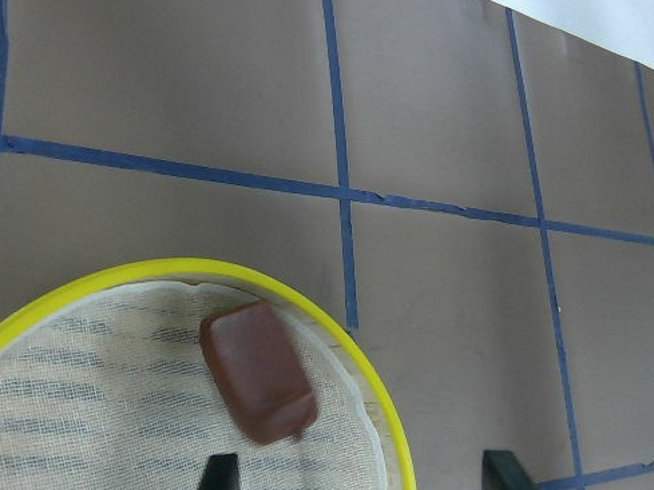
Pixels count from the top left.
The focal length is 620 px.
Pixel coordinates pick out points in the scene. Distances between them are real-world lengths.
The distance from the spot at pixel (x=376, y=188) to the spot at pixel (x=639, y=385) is 36.2 centimeters.
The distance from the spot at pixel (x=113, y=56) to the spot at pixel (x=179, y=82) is 4.5 centimeters.
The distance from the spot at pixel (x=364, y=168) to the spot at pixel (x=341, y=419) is 23.6 centimeters.
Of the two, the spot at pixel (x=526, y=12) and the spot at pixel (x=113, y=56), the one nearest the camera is the spot at pixel (x=113, y=56).
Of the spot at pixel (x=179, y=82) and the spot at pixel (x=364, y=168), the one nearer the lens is the spot at pixel (x=179, y=82).
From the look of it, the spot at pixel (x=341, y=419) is 31.2 centimeters from the camera.
